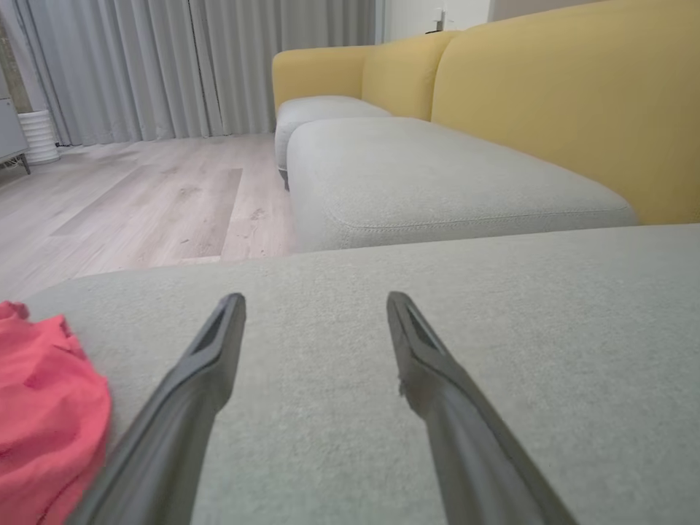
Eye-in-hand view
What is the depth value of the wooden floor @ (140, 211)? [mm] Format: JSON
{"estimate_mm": 1549}

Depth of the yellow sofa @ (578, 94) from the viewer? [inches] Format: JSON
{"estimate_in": 32.2}

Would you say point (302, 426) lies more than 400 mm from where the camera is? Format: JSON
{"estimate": false}

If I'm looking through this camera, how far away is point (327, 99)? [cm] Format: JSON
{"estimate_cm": 224.9}

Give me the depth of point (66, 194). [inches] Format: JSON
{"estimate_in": 71.3}

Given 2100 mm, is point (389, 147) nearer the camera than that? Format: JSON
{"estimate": true}

